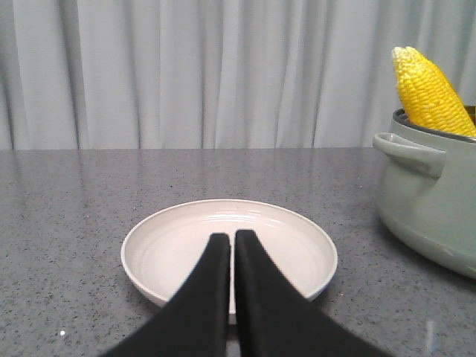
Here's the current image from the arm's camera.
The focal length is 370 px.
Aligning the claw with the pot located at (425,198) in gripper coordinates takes 184 mm right and 85 mm down.
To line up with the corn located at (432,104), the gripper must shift right.
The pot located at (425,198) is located 287 mm from the end effector's fingertips.
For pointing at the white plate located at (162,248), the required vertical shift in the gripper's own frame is down.
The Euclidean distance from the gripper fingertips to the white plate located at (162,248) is 266 mm.
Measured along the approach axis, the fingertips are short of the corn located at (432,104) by 253 mm.
